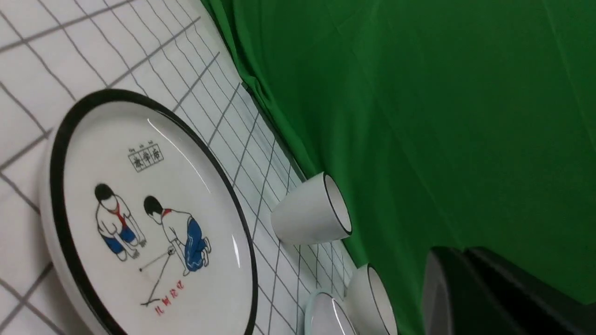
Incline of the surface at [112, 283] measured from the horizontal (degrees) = 1
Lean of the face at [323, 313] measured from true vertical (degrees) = 71
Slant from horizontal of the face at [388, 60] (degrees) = 86
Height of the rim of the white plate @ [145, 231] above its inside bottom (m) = 0.018
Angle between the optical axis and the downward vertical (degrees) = 76
